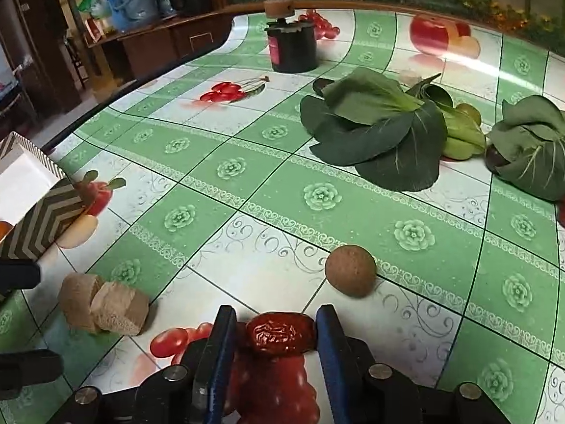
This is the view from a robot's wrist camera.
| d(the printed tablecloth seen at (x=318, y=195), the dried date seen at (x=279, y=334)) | 93 mm |
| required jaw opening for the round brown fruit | 24 mm |
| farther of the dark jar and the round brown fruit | The dark jar |
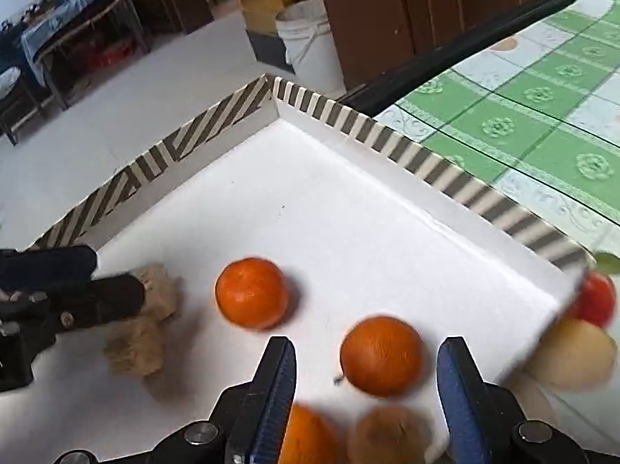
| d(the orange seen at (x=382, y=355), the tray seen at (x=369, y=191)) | 107 mm |
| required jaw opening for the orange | 32 mm |
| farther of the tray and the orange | The tray |
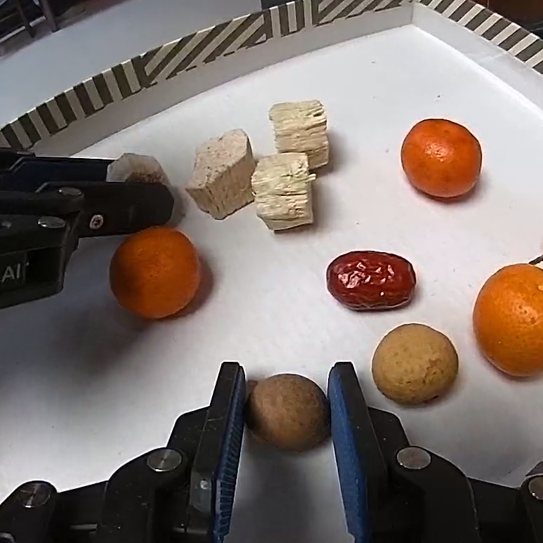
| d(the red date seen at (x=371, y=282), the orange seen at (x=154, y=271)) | 67 mm |
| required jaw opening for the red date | 19 mm |
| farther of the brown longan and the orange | The orange |
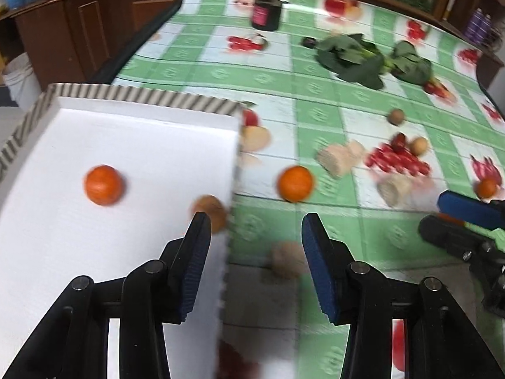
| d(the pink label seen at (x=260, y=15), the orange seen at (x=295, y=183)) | 345 mm |
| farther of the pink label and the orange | The pink label |
